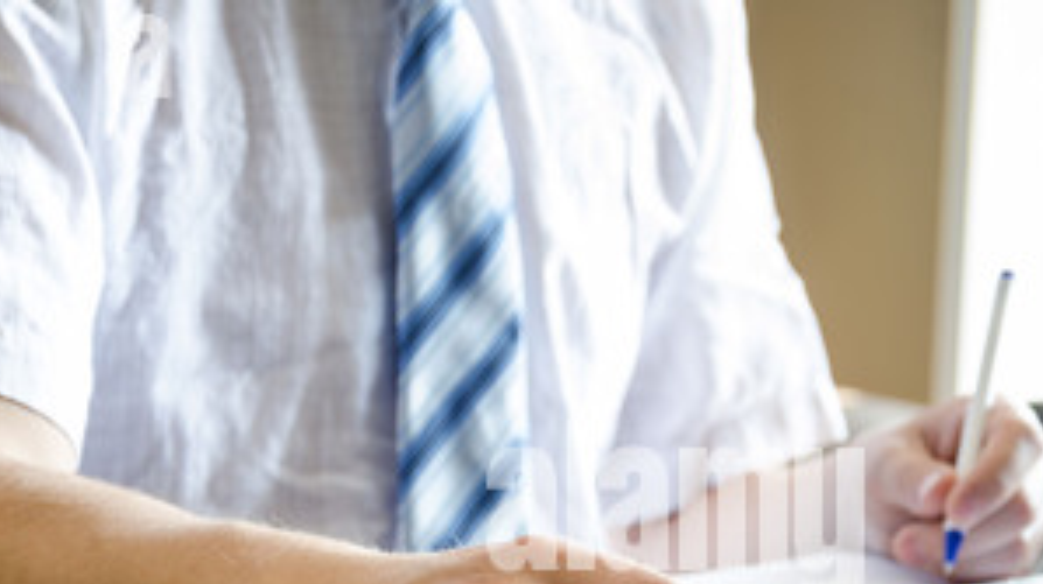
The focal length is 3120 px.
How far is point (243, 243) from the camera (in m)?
1.50
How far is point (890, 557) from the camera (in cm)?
157.4
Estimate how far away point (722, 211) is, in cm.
180.9
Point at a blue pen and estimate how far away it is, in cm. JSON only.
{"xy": [978, 410], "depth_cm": 155.1}
